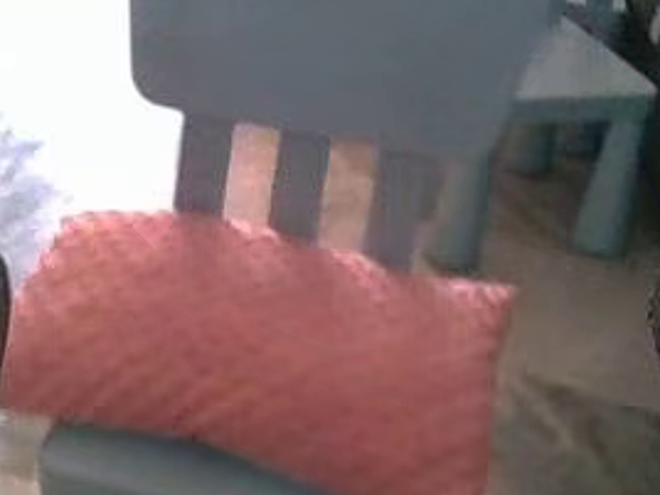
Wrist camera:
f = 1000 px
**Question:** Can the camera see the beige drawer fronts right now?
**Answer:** nope

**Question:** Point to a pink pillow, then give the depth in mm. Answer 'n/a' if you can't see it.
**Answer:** (257, 365), 774mm

